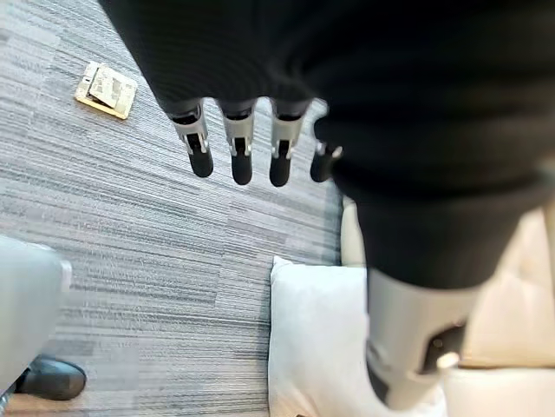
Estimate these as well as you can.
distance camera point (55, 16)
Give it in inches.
21.1 inches.
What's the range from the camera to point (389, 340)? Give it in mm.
69 millimetres.
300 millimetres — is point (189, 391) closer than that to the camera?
No.
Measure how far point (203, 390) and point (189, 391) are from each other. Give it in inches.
1.2 inches.
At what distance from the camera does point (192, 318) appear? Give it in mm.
605 millimetres.
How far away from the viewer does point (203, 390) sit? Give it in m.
0.596 metres.
